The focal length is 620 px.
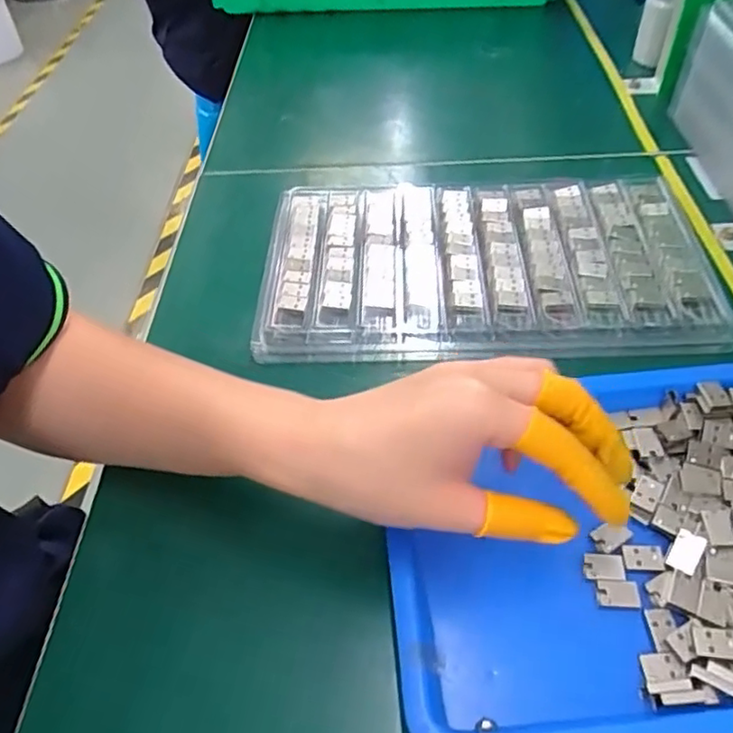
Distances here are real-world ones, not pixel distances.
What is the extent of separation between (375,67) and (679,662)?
0.666 meters

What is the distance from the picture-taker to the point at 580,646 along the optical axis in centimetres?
27.4

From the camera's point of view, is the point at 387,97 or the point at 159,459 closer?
the point at 159,459

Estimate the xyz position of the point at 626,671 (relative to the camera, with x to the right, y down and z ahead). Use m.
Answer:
(0.110, 0.129, 0.264)

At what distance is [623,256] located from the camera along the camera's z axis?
16.31 inches

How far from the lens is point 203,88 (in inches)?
47.09

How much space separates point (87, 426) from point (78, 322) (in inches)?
2.24

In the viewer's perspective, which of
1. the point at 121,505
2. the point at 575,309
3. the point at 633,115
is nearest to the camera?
the point at 121,505

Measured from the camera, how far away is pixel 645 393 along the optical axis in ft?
1.105

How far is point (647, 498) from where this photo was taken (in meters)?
0.305

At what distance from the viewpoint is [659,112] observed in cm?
57.7

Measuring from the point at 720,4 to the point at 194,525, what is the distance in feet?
1.773

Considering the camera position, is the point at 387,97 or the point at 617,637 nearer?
the point at 617,637

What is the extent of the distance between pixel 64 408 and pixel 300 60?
2.103 feet

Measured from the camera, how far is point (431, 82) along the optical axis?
2.340 ft

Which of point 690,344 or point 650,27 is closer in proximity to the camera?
point 690,344

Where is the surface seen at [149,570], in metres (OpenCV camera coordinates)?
(-0.117, 0.110, 0.336)

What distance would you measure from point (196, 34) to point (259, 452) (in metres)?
1.021

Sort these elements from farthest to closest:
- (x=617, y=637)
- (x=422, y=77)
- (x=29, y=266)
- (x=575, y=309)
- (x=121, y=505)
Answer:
(x=422, y=77) > (x=575, y=309) > (x=121, y=505) > (x=29, y=266) > (x=617, y=637)

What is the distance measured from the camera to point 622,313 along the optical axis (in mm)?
383

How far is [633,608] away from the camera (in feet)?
0.909

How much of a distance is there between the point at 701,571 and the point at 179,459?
9.73 inches

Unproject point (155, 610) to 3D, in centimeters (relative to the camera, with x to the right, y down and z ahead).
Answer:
(-11.3, 13.1, 33.4)
